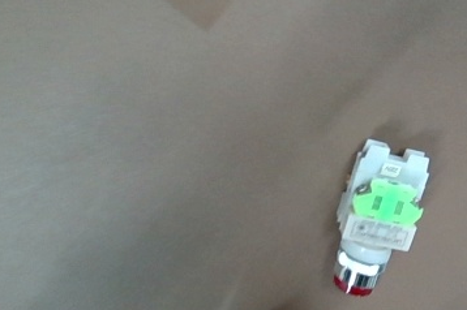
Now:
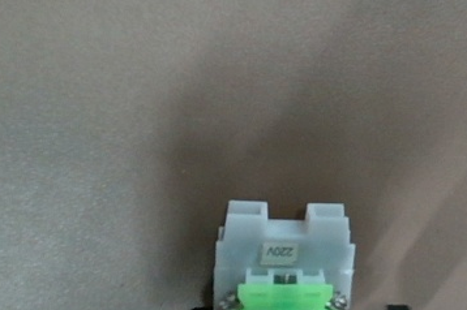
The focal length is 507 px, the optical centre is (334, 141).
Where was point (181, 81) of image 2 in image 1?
[357, 72]
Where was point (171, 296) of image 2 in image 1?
[318, 186]
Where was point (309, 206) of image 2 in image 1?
[407, 150]
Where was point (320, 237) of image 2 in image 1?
[412, 166]
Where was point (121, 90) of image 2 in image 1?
[326, 70]
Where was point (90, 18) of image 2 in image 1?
[321, 32]
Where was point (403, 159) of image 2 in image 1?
[458, 135]
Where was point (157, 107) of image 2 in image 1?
[340, 82]
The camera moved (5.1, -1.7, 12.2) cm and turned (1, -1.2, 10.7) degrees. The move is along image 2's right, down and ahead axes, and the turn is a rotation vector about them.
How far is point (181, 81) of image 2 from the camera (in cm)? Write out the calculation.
In image 1: (357, 72)
Lens distortion: small
With the camera's turn undone = (357, 72) rotated by (-1, 1.2, -10.7) degrees = (355, 77)
Shift in x = 355 - 181 = 174 px
Pixels from centre = 355 - 334 = 21 px
Depth = (focal length × move right - pixels from centre × move ahead) / shift = (507 × 5.1 - 21 × 12.2) / 174 = (2585.7 - 256.2) / 174 = 2329.5 / 174 = 13.4 cm
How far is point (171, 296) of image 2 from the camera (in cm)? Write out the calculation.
In image 1: (318, 186)
Lens distortion: small
With the camera's turn undone = (318, 186) rotated by (-1, 1.2, -10.7) degrees = (338, 196)
Shift in x = 338 - 171 = 167 px
Pixels from centre = 338 - 334 = 4 px
Depth = (focal length × move right - pixels from centre × move ahead) / shift = (507 × 5.1 - 4 × 12.2) / 167 = (2585.7 - 48.8) / 167 = 2536.9 / 167 = 15.2 cm
